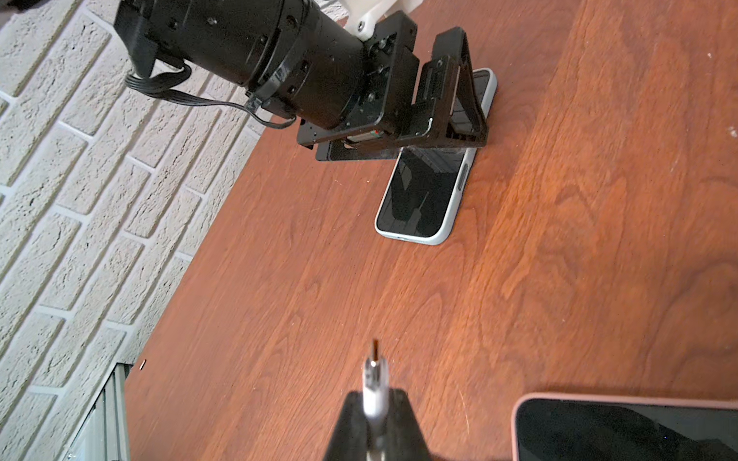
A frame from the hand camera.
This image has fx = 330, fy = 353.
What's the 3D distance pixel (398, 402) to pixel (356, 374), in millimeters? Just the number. 174
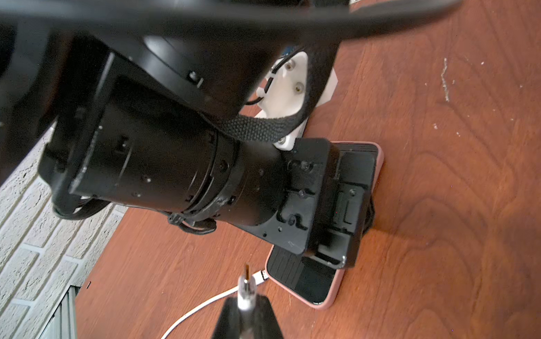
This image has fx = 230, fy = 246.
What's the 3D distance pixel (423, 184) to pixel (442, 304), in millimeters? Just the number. 83
